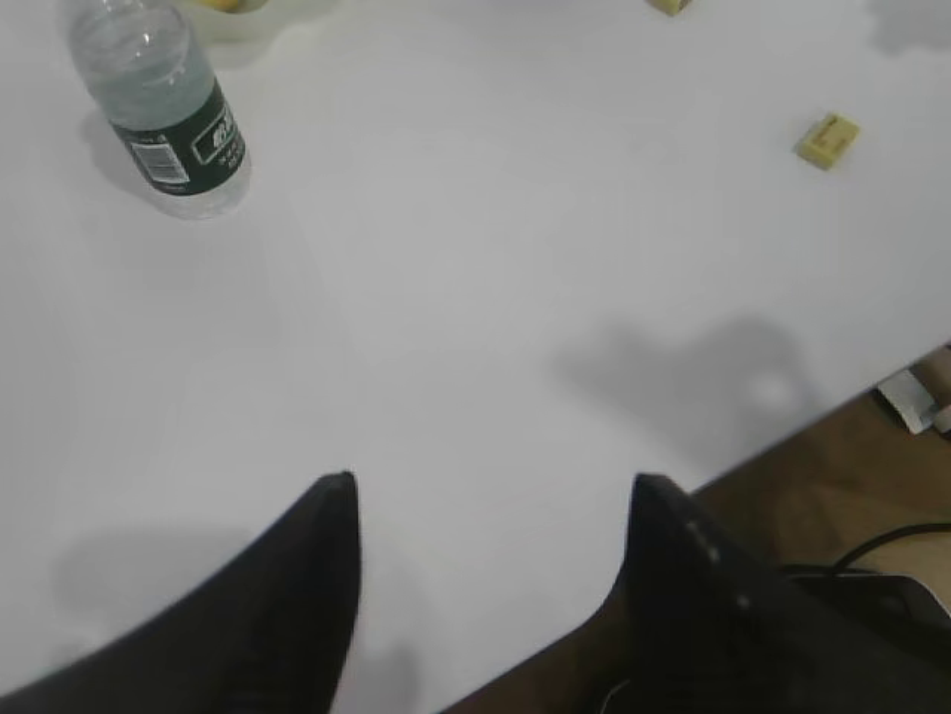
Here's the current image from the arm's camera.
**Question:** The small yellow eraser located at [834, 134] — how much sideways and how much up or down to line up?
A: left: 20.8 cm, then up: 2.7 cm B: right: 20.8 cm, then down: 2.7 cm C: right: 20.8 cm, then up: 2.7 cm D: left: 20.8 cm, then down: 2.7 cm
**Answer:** C

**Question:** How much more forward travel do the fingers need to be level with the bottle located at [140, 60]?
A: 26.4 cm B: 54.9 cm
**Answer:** A

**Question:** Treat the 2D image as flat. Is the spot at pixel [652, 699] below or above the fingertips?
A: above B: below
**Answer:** B

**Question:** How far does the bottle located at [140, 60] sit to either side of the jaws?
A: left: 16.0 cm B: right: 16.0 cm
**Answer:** A

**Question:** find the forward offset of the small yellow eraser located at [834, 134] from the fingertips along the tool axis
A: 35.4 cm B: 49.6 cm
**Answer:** A

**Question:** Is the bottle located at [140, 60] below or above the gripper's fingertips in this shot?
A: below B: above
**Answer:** B

